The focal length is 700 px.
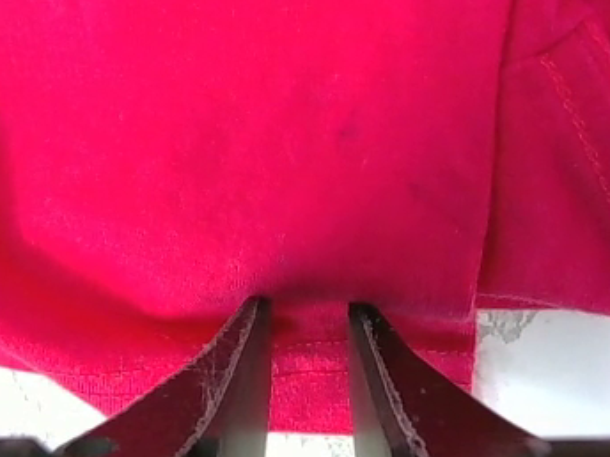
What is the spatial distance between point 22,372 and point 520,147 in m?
0.156

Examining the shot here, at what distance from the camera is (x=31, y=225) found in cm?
16.0

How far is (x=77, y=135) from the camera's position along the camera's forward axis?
0.151 meters

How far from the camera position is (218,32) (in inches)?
5.17

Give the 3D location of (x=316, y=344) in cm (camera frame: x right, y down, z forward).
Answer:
(0.3, 2.5, 15.0)

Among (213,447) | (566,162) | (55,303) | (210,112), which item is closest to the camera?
(213,447)

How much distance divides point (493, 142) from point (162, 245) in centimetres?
7.0

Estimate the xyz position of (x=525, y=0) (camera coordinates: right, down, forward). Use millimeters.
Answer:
(35, -36, 108)

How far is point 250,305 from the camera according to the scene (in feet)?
0.454

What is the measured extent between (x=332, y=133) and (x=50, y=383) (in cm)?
12.2

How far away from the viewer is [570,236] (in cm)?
11.7

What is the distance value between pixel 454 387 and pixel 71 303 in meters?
0.100

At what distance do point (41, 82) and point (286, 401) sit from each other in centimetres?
9.0

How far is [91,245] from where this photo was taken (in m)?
0.154

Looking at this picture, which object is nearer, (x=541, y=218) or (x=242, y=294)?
(x=541, y=218)

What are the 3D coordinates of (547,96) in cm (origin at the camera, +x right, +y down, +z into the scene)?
(3.9, -2.1, 11.0)

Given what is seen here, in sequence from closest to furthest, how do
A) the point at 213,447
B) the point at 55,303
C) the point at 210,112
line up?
1. the point at 213,447
2. the point at 210,112
3. the point at 55,303

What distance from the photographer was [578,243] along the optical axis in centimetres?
11.7

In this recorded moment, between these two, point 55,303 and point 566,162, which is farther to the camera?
point 55,303

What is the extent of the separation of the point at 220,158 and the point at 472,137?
4.9cm

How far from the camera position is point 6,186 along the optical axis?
6.35 inches

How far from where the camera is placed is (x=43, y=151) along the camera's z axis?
15.5 centimetres

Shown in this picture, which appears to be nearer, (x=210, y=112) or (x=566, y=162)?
(x=566, y=162)
